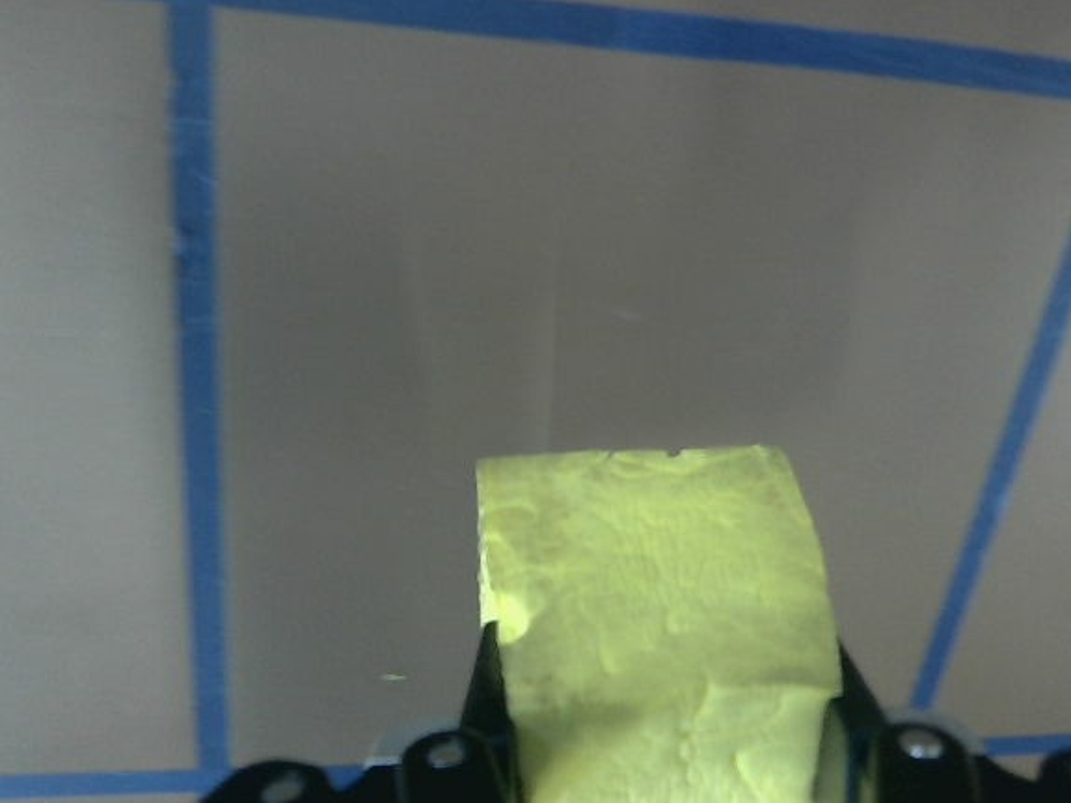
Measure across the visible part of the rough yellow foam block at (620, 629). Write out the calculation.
Real size ≈ 5.2 cm
Opposite edges: (499, 633), (832, 623)
Size in the image = √((832 - 499)² + (633 - 623)²) = 333 px
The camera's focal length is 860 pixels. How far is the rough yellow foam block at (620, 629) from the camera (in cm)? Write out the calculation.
Depth = focal length · real size / size in the image = 860 · 5.2 / 333 = 13.4 cm
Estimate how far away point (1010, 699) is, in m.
0.319
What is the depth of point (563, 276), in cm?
23.1
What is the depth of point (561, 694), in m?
0.125
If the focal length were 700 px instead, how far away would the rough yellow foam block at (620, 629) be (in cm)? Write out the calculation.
Depth = focal length · real size / size in the image = 700 · 5.2 / 333 = 10.9 cm
